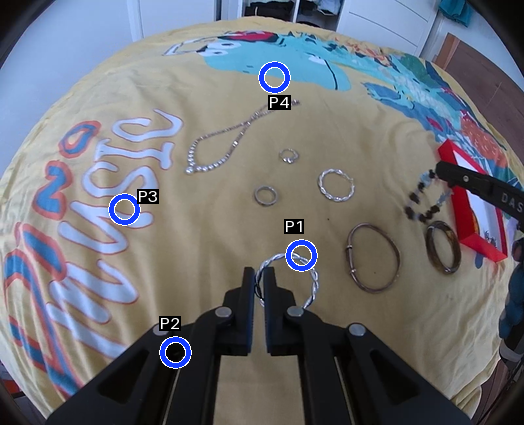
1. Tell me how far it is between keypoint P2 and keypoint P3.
I get 6 inches.
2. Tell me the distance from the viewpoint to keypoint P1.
Approximately 6 inches.
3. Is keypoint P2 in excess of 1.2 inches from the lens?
Yep
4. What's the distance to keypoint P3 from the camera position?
It's about 6 inches away.
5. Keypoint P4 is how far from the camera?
11 inches from the camera.
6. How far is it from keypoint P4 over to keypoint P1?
That's roughly 12 inches.
